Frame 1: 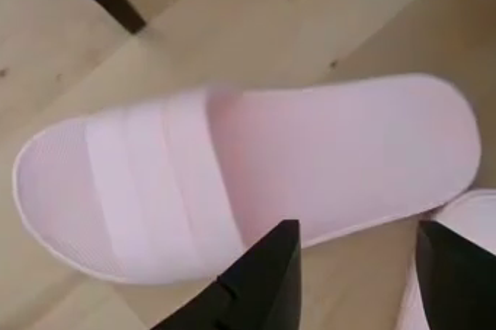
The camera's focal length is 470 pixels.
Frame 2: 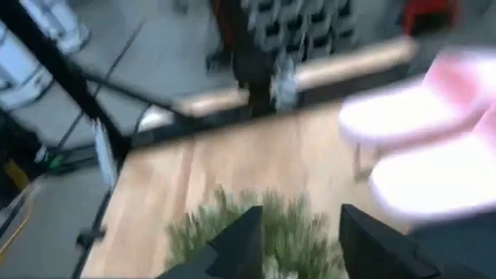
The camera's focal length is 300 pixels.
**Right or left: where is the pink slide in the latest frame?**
right

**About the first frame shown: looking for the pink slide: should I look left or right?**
left

